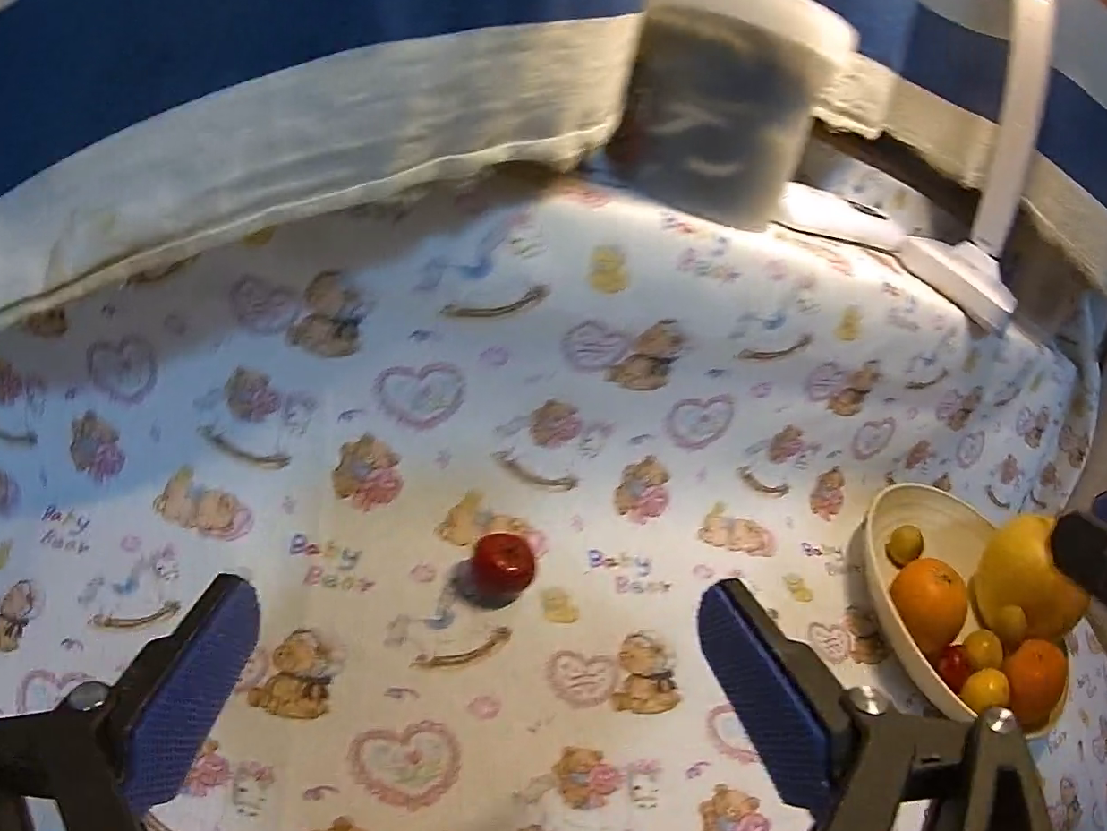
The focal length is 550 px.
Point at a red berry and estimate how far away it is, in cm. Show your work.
Pixel: (504, 568)
Edge pixels: (471, 564), (535, 564)
Apparent size = 535 − 471 = 64 px
Actual size ≈ 2.6 cm
Distance from the camera = focal length × actual size ÷ apparent size = 550 × 2.6 ÷ 64 = 22.3 cm
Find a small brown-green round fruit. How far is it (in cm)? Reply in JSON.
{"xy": [906, 544], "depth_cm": 24.1}
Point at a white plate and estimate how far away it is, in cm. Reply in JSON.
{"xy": [941, 515], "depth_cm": 27.3}
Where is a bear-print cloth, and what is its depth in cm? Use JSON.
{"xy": [430, 790], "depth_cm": 14.9}
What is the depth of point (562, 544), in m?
0.245
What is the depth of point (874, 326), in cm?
21.8
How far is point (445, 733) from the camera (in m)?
0.167
